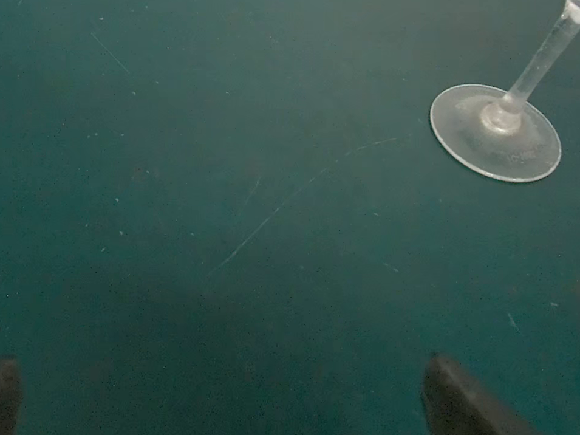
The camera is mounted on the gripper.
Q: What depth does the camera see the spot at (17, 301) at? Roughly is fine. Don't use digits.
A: seventeen centimetres
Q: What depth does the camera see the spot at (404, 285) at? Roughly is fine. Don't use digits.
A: twenty centimetres
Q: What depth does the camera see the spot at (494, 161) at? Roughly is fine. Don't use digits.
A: twenty-four centimetres
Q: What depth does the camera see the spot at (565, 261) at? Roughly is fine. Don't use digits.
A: twenty-two centimetres
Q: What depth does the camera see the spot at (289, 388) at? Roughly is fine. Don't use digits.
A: seventeen centimetres
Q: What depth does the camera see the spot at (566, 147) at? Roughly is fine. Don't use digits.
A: twenty-five centimetres
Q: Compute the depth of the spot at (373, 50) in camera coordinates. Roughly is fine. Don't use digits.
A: twenty-eight centimetres
